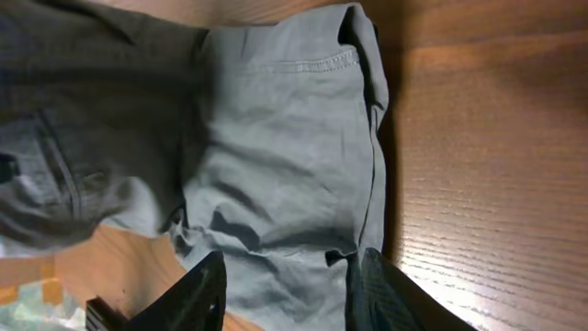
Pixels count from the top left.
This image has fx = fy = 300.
(1) Advance the TCP 0.1 m along its approach direction: would it remain short of the shorts seen at <276, 138>?
Solution: yes
(2) Is it a move to the right to line the TCP up with the shorts seen at <276, 138>?
Solution: no
